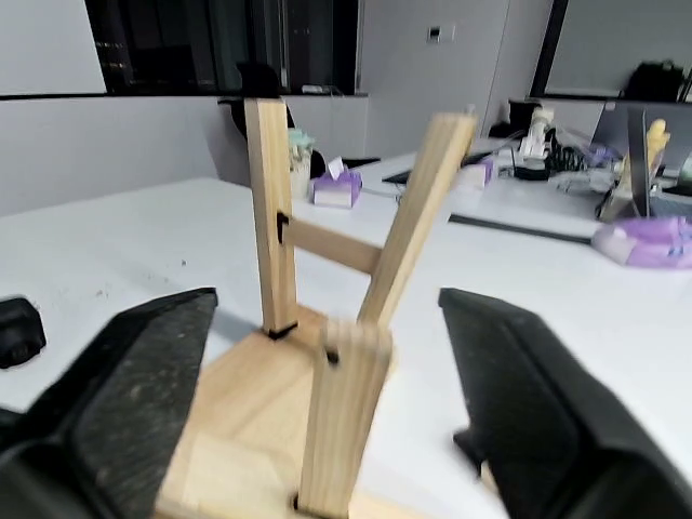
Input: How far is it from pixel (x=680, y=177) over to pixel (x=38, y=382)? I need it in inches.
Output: 60.5 in
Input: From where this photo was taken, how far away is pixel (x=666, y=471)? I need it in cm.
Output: 4.3 cm
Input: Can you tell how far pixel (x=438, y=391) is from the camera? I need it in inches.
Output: 11.9 in
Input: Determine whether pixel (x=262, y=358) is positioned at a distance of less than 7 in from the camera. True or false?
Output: False
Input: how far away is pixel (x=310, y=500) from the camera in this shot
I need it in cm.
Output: 18.2 cm
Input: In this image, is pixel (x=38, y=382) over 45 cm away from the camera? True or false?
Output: False
